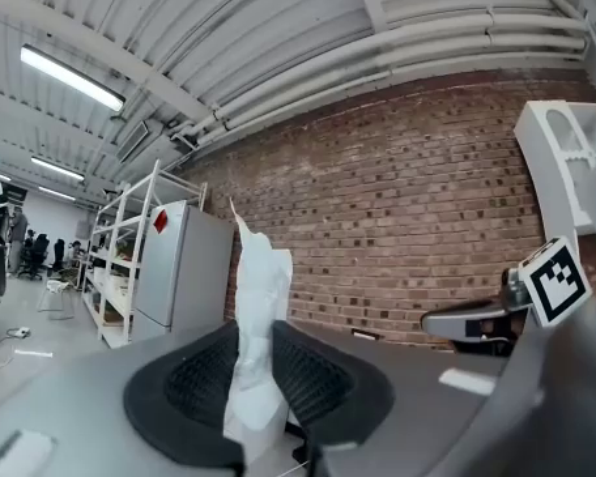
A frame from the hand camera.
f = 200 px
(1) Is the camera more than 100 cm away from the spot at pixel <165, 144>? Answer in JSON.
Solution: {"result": true}
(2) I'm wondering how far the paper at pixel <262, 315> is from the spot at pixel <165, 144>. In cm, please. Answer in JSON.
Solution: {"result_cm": 288.3}
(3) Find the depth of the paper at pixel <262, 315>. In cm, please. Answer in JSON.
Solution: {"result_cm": 10.1}
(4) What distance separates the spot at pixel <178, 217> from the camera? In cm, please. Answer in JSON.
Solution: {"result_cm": 115.7}
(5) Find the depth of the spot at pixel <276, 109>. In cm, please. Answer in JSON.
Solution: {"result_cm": 159.6}
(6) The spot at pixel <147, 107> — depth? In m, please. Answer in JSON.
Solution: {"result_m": 1.750}
